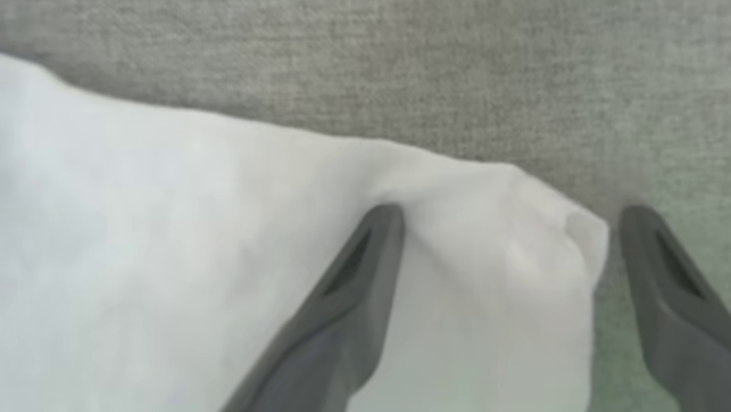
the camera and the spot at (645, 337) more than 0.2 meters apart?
No.

